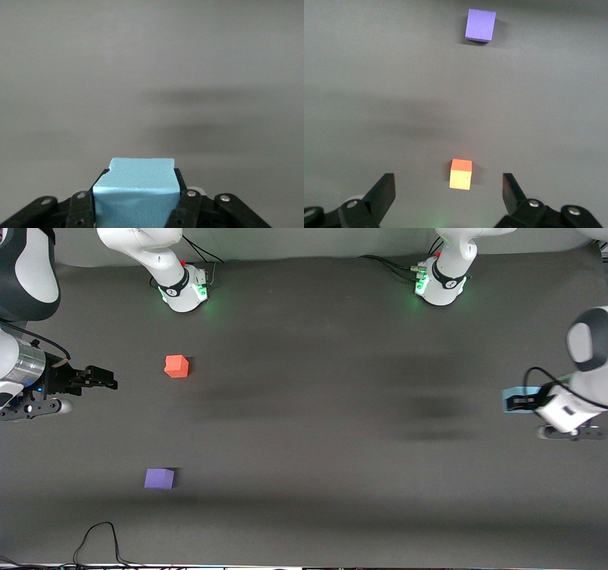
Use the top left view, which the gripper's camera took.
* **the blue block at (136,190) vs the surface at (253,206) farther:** the surface at (253,206)
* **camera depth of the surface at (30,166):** 18.0 inches
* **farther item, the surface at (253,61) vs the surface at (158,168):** the surface at (253,61)
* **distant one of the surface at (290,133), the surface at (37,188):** the surface at (37,188)
